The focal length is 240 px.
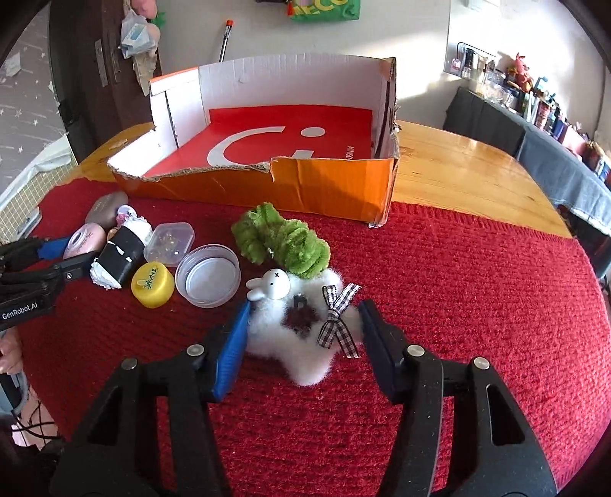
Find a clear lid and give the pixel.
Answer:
(208, 275)

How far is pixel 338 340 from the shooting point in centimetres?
10.2

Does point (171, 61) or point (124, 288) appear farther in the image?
point (171, 61)

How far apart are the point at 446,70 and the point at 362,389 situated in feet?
4.48

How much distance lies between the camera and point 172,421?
4.1 centimetres

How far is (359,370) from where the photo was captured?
10.0cm

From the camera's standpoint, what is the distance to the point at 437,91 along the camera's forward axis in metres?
0.89

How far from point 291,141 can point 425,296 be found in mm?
229

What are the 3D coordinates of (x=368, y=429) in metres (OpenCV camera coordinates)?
(0.029, 0.084, 0.079)

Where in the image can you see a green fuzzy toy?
(283, 241)

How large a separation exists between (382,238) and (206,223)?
0.13 m

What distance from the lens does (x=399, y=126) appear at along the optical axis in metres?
0.17

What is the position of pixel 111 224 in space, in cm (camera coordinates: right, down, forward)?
(-18.5, -1.9, 17.0)

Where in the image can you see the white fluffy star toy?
[302,336]

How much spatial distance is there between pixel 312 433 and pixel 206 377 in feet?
0.19

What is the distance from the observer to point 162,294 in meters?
0.12

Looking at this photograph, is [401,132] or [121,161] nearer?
[121,161]

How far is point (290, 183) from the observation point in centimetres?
14.2

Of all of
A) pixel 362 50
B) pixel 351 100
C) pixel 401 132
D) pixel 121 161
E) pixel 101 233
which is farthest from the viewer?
pixel 362 50

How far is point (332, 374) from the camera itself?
99 millimetres
